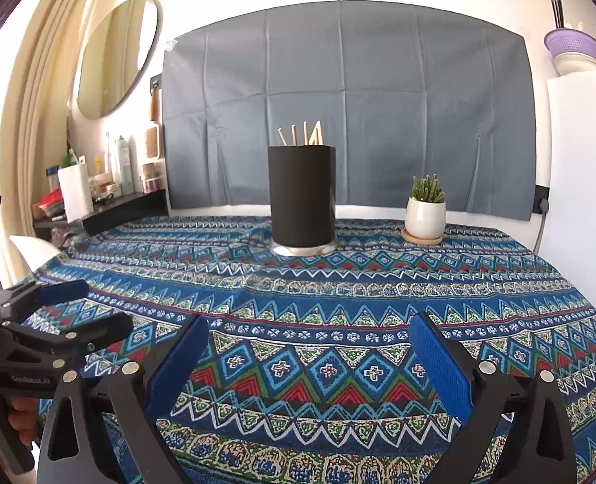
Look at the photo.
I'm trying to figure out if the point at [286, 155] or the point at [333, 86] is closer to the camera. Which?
the point at [286, 155]
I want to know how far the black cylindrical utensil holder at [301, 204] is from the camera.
roughly 36.2 centimeters
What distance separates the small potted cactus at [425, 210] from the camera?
roughly 39.0 centimeters
